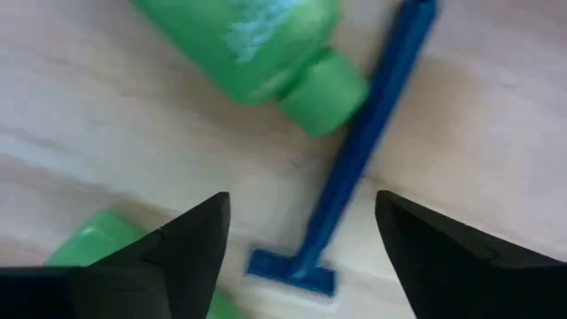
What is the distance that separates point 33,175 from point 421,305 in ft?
0.493

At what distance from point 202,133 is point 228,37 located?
0.046 metres

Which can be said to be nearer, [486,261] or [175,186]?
[486,261]

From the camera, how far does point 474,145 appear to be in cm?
10.1

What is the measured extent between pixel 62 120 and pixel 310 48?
0.309ft

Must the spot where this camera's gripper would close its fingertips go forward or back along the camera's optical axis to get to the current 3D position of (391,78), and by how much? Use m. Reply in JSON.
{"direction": "back", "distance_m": 0.025}

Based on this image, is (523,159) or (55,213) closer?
(523,159)

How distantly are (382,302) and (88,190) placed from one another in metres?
0.141

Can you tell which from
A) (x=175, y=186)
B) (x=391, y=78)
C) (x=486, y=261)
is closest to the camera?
(x=486, y=261)

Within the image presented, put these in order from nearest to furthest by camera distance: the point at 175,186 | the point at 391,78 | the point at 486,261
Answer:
1. the point at 486,261
2. the point at 391,78
3. the point at 175,186

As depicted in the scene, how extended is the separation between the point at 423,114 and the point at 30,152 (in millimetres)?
146

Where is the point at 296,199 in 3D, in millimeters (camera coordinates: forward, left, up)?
(114, -6, -16)

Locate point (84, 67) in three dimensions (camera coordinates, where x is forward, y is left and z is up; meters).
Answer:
(0.095, 0.066, 0.030)

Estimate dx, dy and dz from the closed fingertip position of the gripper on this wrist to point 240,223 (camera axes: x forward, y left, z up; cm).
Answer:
(1.2, 2.8, -0.9)

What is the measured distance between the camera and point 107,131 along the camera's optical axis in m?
0.105

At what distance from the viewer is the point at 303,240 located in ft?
0.402

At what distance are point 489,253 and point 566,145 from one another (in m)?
0.069

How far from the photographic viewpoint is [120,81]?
9.7 cm

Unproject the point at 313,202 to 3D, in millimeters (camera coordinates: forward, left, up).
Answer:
(114, -12, -17)

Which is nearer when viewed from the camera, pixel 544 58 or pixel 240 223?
pixel 544 58

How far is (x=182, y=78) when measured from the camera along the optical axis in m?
0.095

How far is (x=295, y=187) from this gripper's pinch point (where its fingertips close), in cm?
1.0

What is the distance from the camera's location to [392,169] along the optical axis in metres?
0.107

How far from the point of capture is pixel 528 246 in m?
0.119

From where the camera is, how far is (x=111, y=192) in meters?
0.117

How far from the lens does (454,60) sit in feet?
0.293

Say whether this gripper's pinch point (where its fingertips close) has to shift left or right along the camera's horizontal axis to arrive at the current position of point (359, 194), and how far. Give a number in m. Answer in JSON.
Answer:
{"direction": "right", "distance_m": 0.019}
